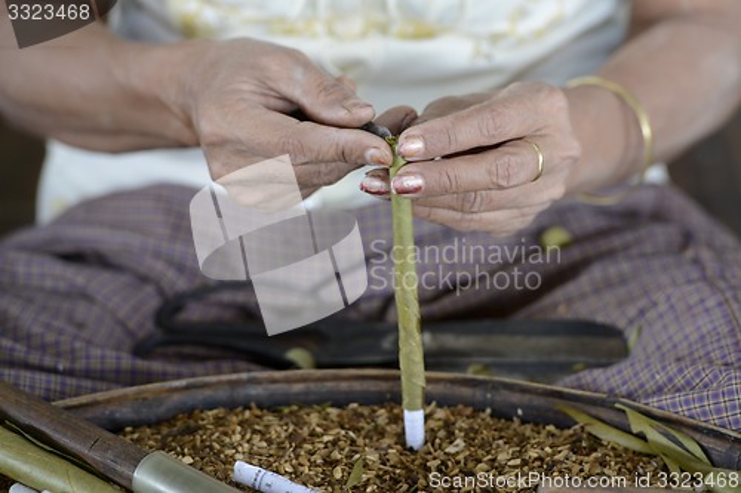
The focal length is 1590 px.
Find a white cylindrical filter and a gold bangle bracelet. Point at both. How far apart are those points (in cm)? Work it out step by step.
White cylindrical filter: at (266, 480), depth: about 66.1 cm
Gold bangle bracelet: at (643, 133), depth: about 88.3 cm
Offset across the image: about 25.3 cm
Depth offset = 88.3 - 66.1 = 22.2 cm
Distance = sqrt(offset across the image^2 + depth offset^2) = sqrt(25.3^2 + 22.2^2) = 33.7 cm
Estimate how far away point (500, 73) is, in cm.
94.5
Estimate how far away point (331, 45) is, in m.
0.904
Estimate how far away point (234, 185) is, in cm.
75.3
